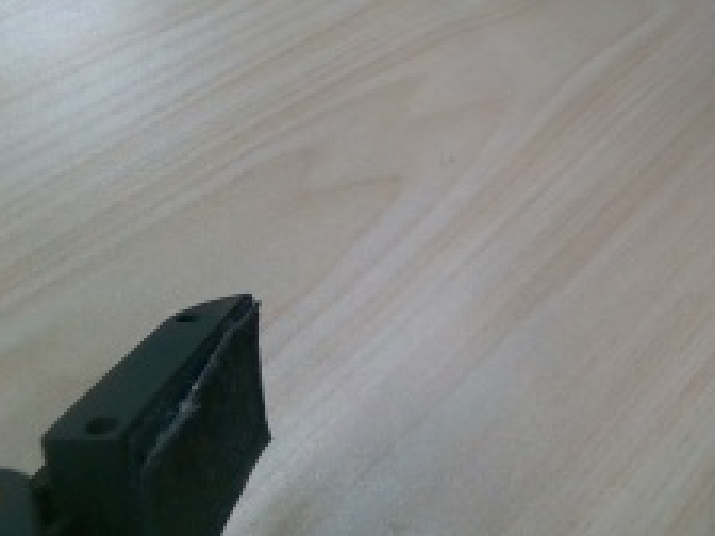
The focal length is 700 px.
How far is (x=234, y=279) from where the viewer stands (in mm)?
160

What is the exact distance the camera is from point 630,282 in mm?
162

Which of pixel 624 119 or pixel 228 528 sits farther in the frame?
pixel 624 119

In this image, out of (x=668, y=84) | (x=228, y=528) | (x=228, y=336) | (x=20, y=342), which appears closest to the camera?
(x=228, y=336)

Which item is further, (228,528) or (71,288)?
(71,288)

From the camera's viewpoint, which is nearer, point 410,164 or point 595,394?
point 595,394

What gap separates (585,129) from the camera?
189mm

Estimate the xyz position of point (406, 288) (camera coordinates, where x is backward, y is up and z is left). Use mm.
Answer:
(-160, -5, -12)

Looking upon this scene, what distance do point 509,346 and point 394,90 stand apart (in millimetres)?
82

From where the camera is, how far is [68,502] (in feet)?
0.214

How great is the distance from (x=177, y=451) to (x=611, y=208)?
5.36 inches

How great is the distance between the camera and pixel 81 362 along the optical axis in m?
0.150

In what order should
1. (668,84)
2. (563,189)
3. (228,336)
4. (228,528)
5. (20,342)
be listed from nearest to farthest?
1. (228,336)
2. (228,528)
3. (20,342)
4. (563,189)
5. (668,84)

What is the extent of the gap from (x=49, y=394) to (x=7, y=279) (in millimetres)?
30

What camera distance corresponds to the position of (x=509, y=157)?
18.2 cm

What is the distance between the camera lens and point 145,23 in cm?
20.5

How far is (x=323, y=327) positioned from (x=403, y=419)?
0.027 meters

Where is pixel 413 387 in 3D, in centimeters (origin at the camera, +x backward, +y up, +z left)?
(-14.7, -2.6, -1.2)

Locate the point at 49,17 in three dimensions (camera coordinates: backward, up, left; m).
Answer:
(-0.205, 0.069, 0.084)

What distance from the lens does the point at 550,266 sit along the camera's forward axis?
0.164 m

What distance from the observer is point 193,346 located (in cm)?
8.1

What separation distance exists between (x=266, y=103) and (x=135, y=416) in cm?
13.6

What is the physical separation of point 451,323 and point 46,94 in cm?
12.0
